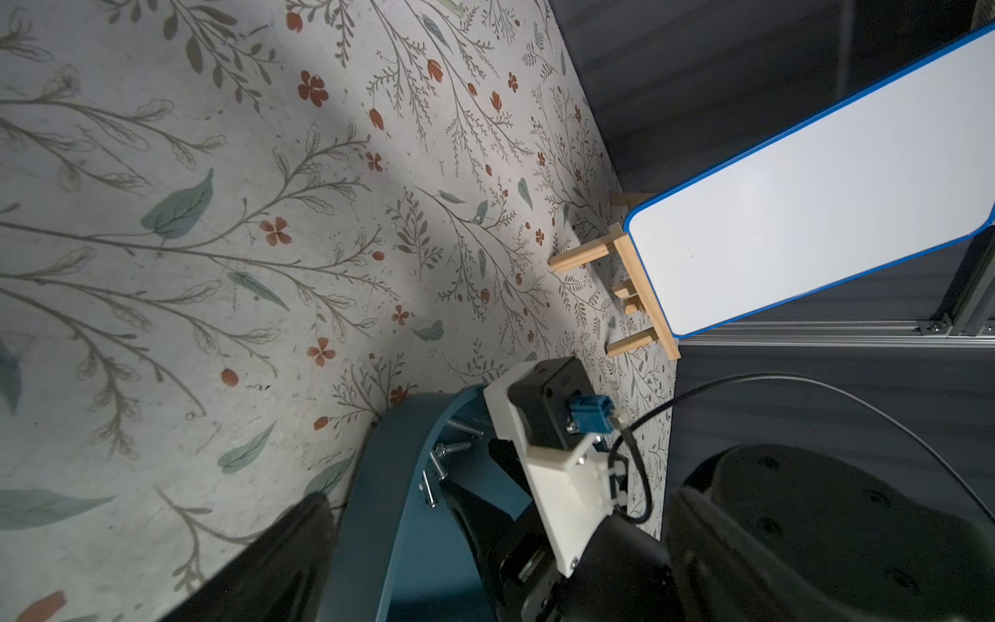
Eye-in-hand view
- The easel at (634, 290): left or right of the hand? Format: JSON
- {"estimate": "right"}
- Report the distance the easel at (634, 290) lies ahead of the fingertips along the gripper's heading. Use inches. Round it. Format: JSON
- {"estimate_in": 12}
